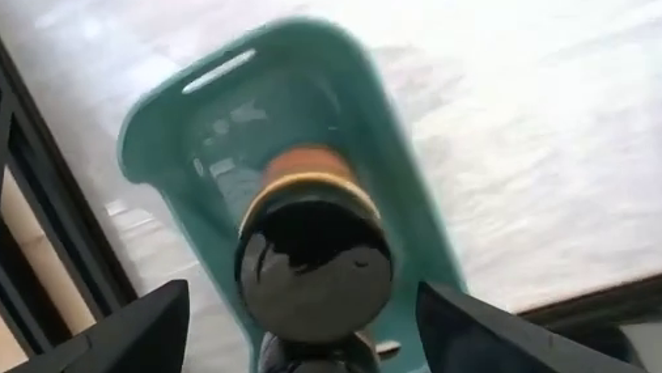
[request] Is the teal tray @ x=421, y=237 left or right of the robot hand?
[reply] right
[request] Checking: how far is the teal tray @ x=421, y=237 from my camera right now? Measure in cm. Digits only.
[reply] 18.5
